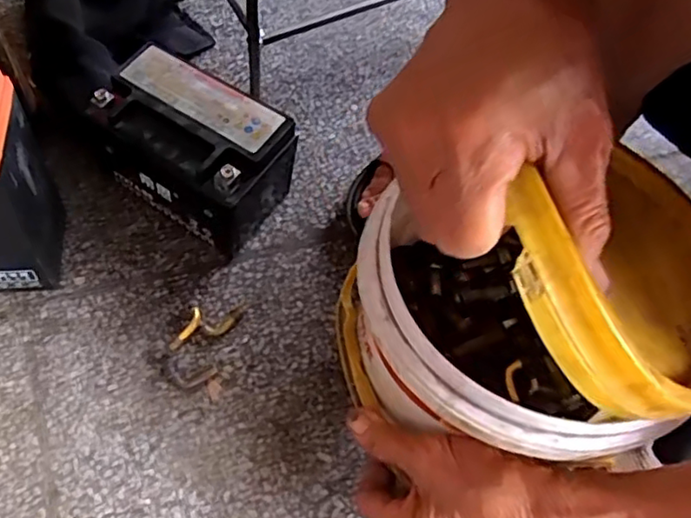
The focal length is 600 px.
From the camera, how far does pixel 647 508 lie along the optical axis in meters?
0.304

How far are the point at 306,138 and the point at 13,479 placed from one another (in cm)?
36.8

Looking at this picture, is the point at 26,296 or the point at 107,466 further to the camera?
the point at 26,296

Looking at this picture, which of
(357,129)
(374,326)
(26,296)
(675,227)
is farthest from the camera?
(357,129)

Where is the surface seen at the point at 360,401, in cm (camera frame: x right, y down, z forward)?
(0.6, 9.1, 39.9)

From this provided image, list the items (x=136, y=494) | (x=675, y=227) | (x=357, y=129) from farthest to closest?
(x=357, y=129) → (x=136, y=494) → (x=675, y=227)

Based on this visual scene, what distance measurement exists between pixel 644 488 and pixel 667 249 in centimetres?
11.8

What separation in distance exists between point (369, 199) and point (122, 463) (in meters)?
0.274

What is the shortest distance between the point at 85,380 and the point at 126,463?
0.223ft

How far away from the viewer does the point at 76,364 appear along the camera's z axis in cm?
42.1

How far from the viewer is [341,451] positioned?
0.432 metres

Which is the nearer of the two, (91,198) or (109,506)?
(109,506)

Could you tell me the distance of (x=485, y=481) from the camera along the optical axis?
32.9cm

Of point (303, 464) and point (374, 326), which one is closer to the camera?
point (374, 326)

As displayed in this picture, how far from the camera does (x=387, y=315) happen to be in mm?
314

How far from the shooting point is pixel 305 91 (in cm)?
58.6

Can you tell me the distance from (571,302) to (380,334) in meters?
0.103

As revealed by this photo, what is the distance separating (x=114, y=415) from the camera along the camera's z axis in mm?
411

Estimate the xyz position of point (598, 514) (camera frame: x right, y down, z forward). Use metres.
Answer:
(0.108, 0.115, 0.309)

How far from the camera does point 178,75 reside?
0.448 m

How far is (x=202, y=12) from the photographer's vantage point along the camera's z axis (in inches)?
24.43

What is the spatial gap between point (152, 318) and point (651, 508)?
32.0 cm

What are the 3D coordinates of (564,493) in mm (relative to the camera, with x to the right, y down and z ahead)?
(97, 109, 317)
